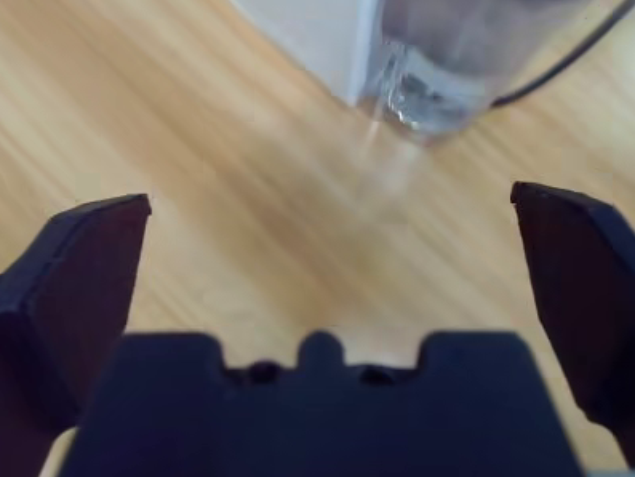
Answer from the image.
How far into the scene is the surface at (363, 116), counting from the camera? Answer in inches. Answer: 12.7 inches
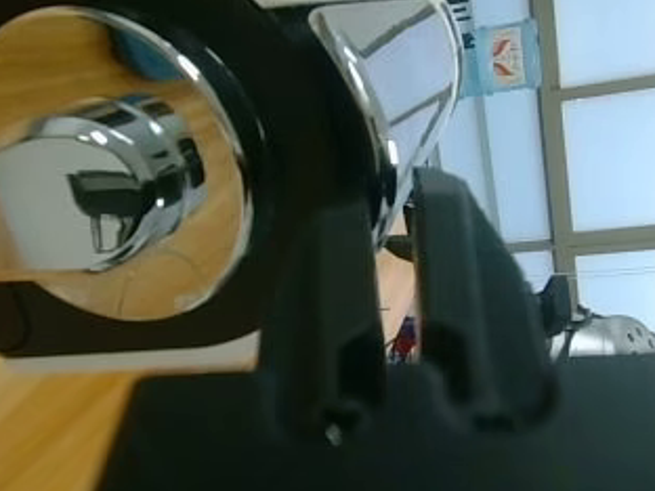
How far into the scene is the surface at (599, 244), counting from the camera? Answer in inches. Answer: 87.6 inches
